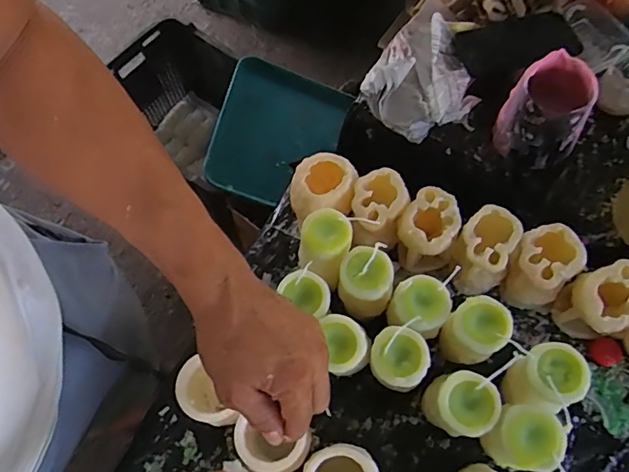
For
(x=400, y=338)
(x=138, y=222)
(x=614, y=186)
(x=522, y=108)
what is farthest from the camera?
(x=614, y=186)

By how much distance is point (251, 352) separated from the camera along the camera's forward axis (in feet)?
1.148

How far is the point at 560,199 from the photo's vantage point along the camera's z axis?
63.9 centimetres

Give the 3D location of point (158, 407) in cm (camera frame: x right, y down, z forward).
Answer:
(-16.6, 18.3, 54.3)

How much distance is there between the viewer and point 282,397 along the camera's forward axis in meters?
0.357

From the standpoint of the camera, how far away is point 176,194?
0.366 metres

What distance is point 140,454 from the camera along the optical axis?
0.519 meters

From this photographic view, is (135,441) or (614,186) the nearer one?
(135,441)

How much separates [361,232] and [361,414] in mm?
192

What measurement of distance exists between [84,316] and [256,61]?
0.942m

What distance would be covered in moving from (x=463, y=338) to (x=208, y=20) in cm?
177.3

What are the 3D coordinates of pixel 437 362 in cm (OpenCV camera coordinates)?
(13.5, 13.9, 55.9)

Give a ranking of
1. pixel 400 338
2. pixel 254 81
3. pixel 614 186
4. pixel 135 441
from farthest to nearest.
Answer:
pixel 254 81, pixel 614 186, pixel 135 441, pixel 400 338

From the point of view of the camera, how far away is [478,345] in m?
0.458

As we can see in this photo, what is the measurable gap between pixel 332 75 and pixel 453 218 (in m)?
1.376

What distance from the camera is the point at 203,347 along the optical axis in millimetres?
359

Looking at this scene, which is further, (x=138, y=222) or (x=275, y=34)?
(x=275, y=34)

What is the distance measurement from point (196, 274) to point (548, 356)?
1.029ft

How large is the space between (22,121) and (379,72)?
1.489ft

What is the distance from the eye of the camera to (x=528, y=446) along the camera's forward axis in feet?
1.368

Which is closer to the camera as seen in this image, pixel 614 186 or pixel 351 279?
pixel 351 279

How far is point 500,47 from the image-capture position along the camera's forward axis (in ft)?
2.256

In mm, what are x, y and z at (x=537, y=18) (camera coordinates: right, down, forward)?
(311, -303, 710)
